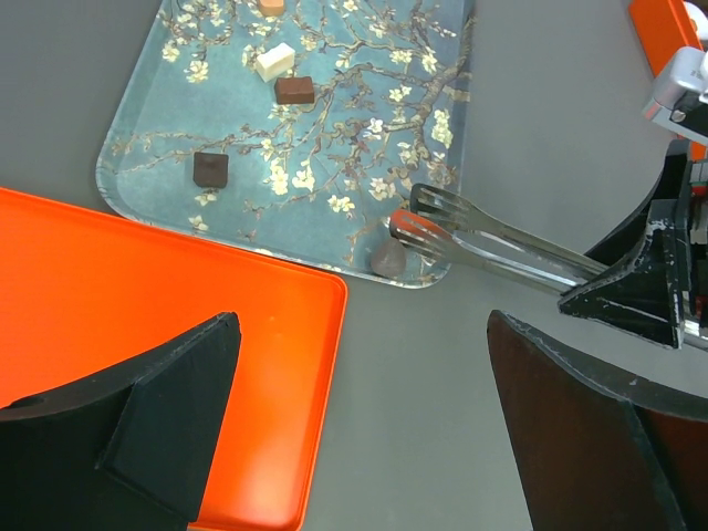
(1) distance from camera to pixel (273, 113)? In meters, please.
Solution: approx. 0.398 meters
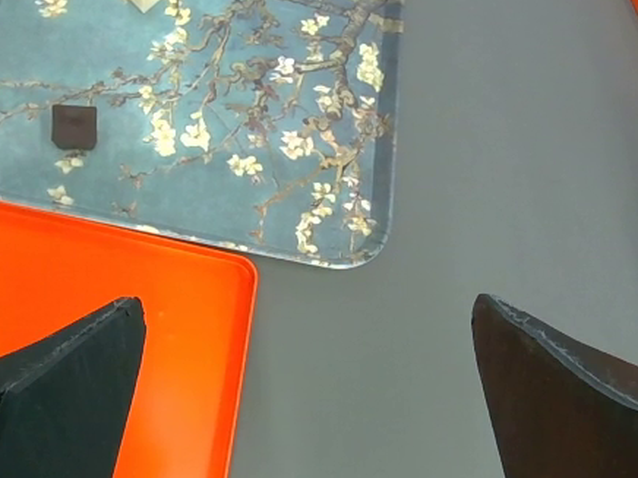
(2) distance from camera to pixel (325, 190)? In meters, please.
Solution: approx. 0.422 meters
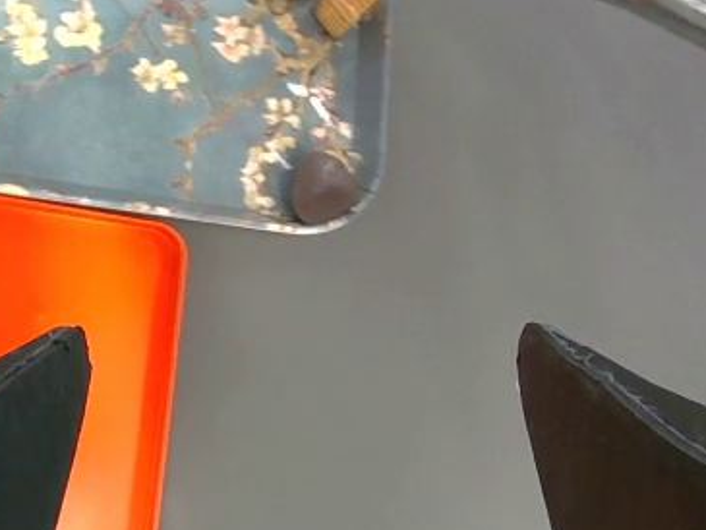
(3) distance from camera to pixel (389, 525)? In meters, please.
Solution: approx. 0.364 meters
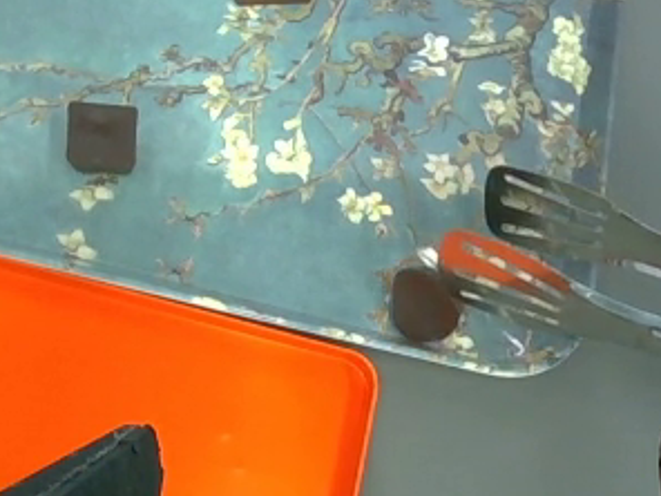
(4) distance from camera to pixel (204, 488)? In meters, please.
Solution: approx. 0.343 meters
